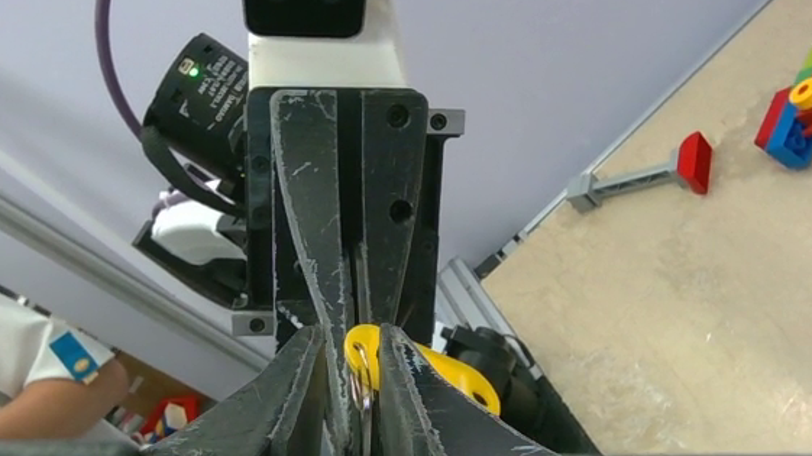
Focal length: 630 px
whats the distance to the yellow plastic key tag near (x=356, y=361) from the gripper fingers
In centimeters, please.
=> 2.2 centimetres
